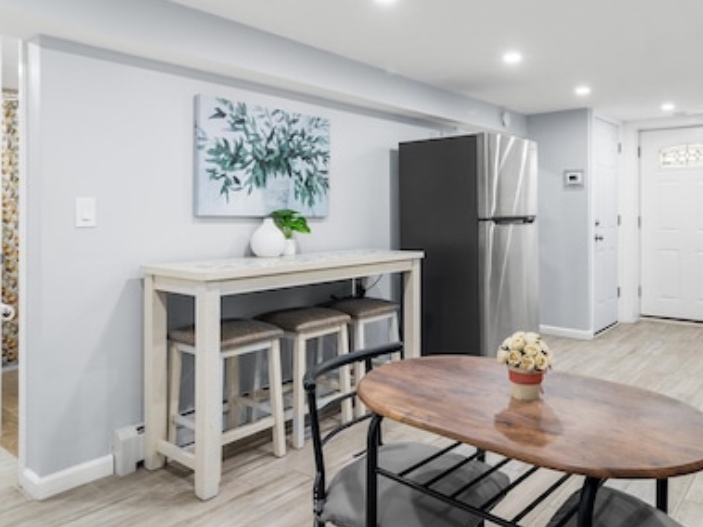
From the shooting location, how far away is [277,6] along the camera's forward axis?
264 centimetres

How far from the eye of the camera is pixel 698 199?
553 centimetres

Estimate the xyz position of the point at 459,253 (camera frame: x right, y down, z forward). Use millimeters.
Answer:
(754, -76, 3915)

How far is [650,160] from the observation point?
229 inches

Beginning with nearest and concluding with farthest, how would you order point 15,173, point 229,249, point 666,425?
1. point 666,425
2. point 229,249
3. point 15,173

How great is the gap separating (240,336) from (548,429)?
1.74 m

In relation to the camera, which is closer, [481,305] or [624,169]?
[481,305]

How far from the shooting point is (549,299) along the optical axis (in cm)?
551

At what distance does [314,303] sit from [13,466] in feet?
5.69

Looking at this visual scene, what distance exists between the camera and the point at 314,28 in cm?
295

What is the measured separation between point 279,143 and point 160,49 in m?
0.93

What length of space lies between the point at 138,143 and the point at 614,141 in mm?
4828

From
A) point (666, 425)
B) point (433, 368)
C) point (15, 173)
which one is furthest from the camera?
point (15, 173)

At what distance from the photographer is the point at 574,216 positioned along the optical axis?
17.5 ft

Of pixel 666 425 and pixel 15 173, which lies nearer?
pixel 666 425

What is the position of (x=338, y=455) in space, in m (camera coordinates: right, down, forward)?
(-0.06, 0.94, 2.89)

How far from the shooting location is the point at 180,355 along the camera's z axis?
287cm

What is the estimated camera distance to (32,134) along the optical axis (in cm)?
248

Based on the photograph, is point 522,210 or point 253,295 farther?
point 522,210

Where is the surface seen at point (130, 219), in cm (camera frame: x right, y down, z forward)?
(-103, -21, 275)

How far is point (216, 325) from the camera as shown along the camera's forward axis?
248 cm

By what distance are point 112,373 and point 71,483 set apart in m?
0.48

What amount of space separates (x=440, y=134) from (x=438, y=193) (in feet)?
3.25
